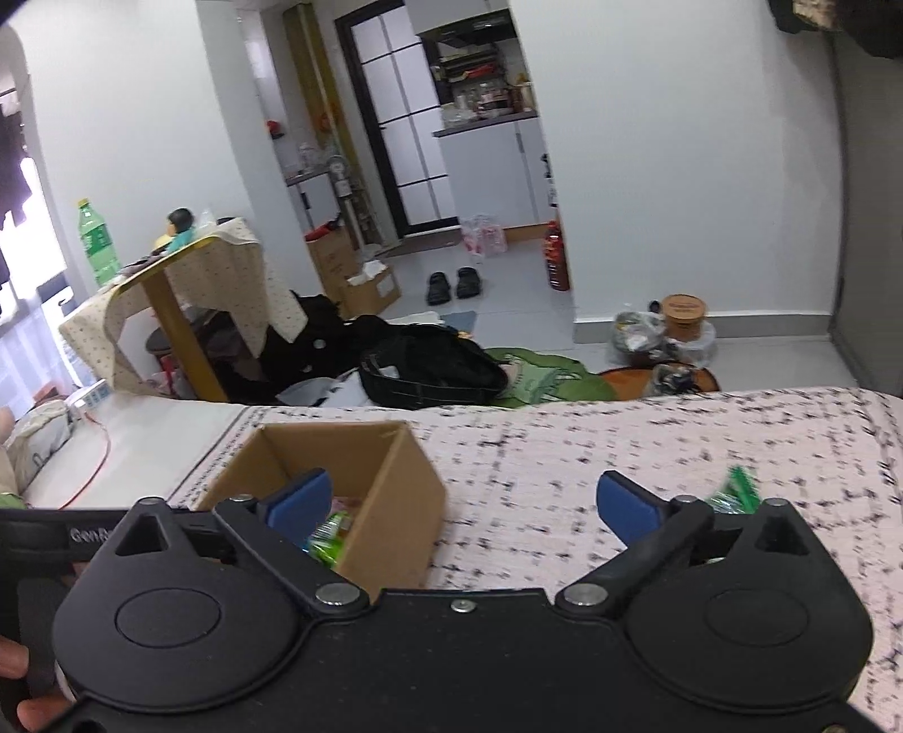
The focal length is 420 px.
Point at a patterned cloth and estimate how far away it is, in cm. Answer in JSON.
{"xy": [227, 273], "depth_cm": 111.3}
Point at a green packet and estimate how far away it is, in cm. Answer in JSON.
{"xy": [738, 497], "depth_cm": 21.7}
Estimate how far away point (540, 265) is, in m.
1.99
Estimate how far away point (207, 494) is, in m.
0.27
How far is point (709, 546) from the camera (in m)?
0.07
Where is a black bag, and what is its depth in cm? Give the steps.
Pixel: (440, 367)
Opposite edges: (359, 370), (494, 361)
Size in the image = sqrt((494 - 359)**2 + (370 - 361)**2) = 135 px
True size ~ 36.9 cm
Distance from the camera = focal length * true size / size in the image = 420 * 36.9 / 135 = 114.8 cm
